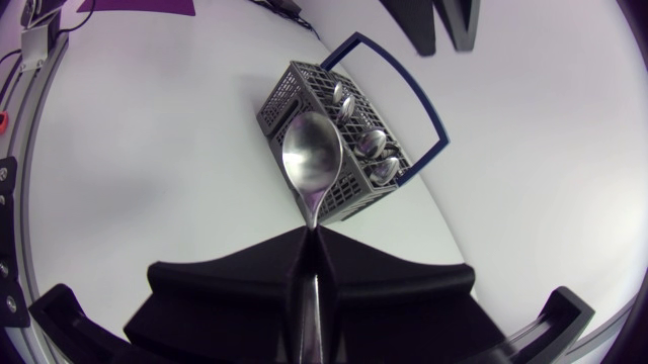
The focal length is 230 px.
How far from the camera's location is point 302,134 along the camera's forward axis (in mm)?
110

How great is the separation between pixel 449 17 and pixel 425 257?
0.509 meters

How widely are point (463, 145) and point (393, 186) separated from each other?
49.9 cm

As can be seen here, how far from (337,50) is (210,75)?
230 mm

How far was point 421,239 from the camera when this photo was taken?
0.495 metres

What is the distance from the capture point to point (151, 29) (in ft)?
1.056

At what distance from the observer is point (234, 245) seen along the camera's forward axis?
0.238 m

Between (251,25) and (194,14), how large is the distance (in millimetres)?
192

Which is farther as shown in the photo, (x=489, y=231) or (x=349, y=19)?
(x=349, y=19)

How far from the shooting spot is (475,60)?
521 mm

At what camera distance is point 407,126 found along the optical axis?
72.1cm

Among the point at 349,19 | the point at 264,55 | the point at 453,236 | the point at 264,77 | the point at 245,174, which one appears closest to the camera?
the point at 245,174

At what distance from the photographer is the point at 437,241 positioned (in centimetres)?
54.6

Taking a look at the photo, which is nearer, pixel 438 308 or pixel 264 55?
pixel 438 308

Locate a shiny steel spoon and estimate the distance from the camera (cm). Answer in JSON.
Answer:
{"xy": [311, 157], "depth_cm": 11.0}

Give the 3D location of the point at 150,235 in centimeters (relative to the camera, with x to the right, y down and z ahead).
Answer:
(-16.5, 6.5, 18.2)

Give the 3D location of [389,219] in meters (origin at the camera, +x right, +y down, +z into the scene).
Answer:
(0.154, 0.102, 0.451)

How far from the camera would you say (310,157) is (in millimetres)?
110
